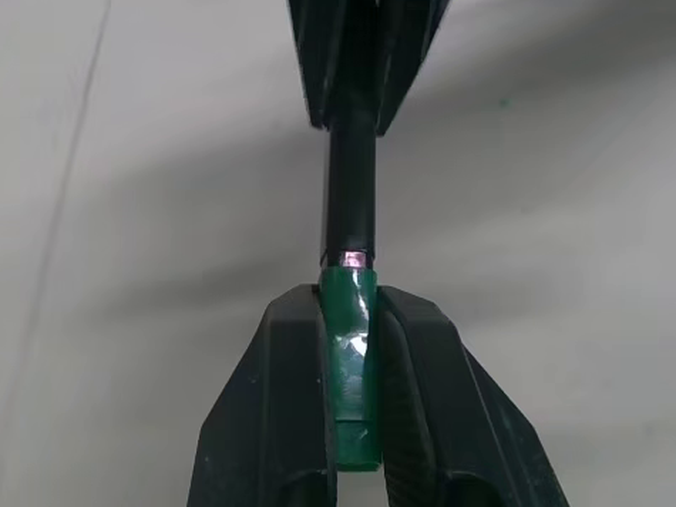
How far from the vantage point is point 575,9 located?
8.39 inches

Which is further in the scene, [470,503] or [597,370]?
[597,370]

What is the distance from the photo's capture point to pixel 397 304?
0.292ft

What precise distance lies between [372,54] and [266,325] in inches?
2.14

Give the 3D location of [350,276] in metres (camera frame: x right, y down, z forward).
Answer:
(0.002, 0.004, 0.094)

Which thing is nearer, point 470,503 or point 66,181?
point 470,503

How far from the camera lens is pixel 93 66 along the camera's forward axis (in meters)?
0.298

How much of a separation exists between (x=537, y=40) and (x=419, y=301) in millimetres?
158

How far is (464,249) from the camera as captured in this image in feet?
0.593

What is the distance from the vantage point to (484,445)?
0.209ft

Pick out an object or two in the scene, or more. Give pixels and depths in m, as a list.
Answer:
- green cap [349,359]: 0.088 m

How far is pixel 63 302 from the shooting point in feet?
0.735

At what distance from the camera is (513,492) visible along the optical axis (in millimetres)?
61

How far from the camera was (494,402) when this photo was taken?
7.0 centimetres

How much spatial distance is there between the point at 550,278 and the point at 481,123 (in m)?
0.062

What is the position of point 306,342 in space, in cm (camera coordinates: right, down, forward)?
(-0.4, 1.2, 7.7)

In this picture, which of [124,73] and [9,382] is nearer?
[9,382]

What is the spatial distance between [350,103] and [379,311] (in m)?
0.039
